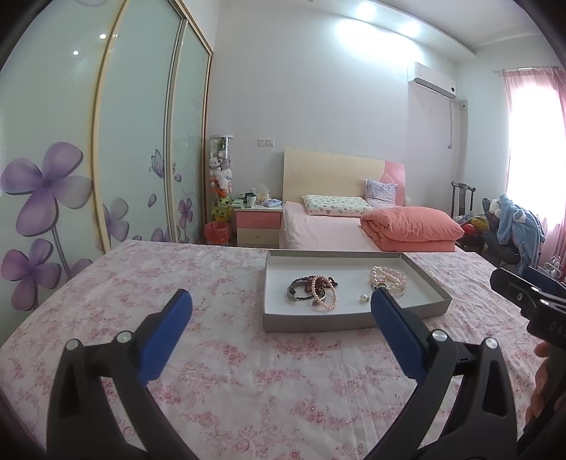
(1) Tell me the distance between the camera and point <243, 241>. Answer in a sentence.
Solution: The distance from the camera to point <243, 241> is 7.1 feet.
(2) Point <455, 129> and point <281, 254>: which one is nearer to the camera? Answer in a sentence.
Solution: Between point <455, 129> and point <281, 254>, the lens is nearest to point <281, 254>.
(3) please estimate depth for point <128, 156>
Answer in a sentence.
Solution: The camera depth at point <128, 156> is 3.1 feet.
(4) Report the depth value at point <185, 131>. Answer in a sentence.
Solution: In camera coordinates, point <185, 131> has a depth of 5.4 feet.
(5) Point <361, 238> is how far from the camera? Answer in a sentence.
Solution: The camera sees point <361, 238> at a depth of 4.9 feet.
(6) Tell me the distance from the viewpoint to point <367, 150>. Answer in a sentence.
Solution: The camera sees point <367, 150> at a depth of 7.4 feet.
